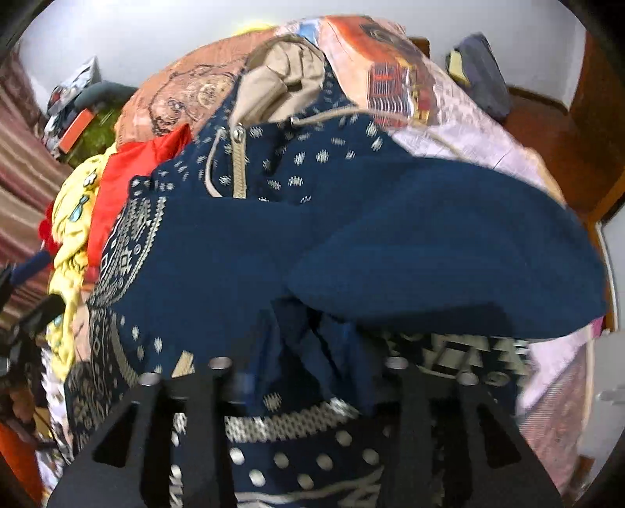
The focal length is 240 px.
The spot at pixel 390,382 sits 2.6 inches from the camera.
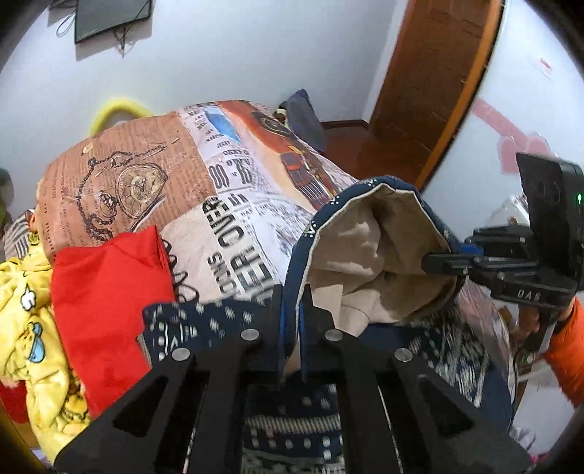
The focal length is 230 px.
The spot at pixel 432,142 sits 57.6 inches from the camera.
